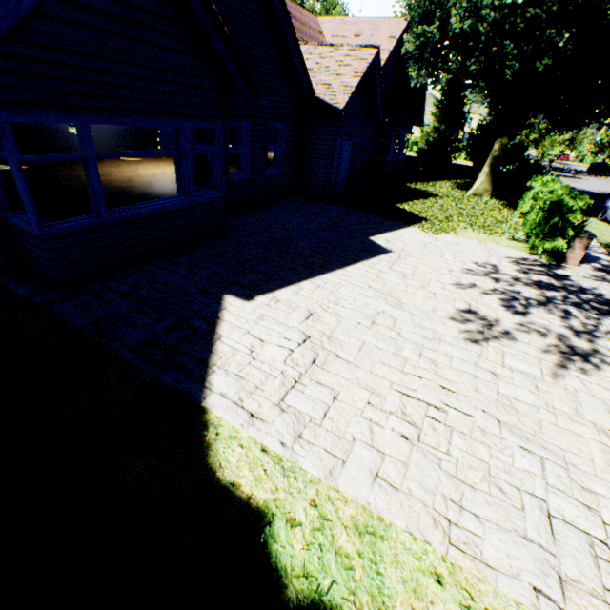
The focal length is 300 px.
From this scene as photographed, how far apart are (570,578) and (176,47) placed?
28.9ft

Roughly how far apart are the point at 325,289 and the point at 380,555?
4450mm

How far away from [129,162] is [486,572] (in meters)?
18.3

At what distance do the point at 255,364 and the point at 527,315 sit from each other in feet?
18.7

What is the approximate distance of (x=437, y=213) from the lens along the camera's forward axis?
507 inches

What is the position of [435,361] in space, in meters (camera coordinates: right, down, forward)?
(2.01, 0.87, 4.70)

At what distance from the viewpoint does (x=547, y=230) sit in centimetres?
902

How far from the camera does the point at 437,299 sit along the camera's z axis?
21.1 feet

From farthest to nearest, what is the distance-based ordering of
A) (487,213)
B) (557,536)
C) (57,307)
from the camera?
1. (487,213)
2. (57,307)
3. (557,536)

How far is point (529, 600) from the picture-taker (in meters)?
2.38

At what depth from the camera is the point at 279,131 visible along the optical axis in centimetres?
1100

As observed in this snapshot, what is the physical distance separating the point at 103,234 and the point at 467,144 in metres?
26.4

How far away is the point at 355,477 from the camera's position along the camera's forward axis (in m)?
3.05

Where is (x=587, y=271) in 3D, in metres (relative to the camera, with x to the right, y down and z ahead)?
(8.29, -0.99, 8.95)

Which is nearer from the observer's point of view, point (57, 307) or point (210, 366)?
point (210, 366)

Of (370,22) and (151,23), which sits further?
(370,22)

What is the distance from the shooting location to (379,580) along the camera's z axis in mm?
2381

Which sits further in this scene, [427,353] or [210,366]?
[427,353]

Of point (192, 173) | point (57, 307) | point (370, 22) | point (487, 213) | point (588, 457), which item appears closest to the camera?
point (588, 457)

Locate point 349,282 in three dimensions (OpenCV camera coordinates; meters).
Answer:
(0.97, -0.49, 6.64)

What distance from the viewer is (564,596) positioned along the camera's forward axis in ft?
7.97

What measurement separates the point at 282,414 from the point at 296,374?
682 mm

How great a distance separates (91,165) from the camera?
497cm
